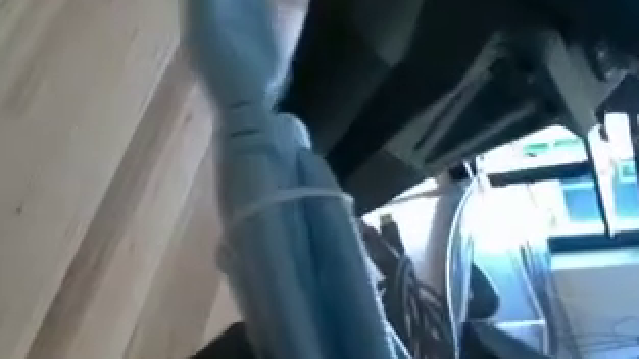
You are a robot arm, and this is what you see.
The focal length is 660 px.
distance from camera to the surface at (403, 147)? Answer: 6.8 in
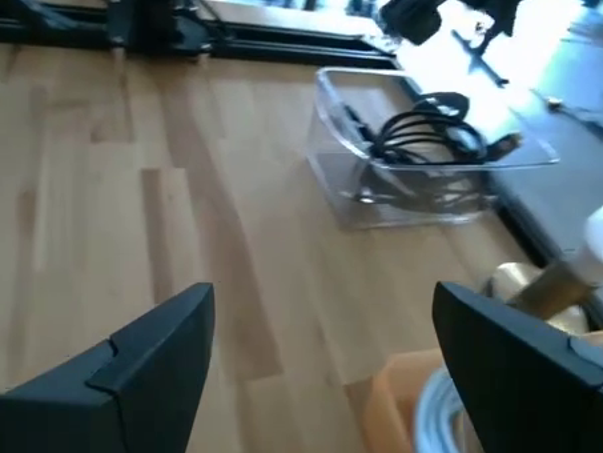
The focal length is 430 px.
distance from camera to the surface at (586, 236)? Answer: 14.3 in
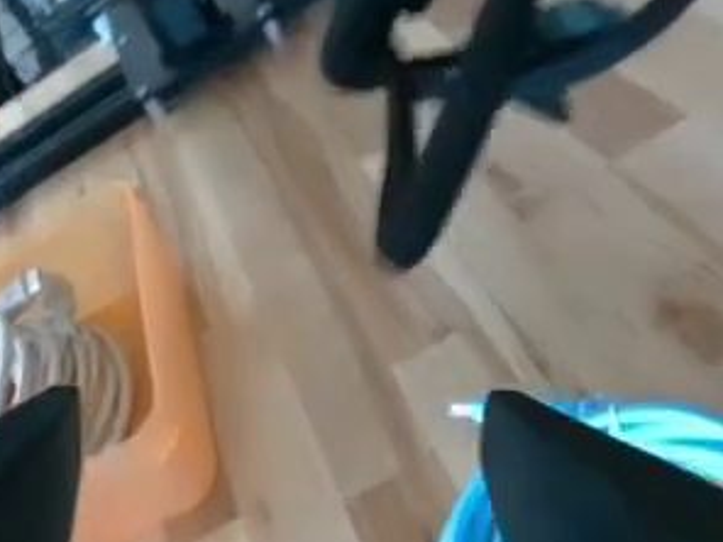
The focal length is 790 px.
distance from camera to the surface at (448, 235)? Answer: 16.2 in
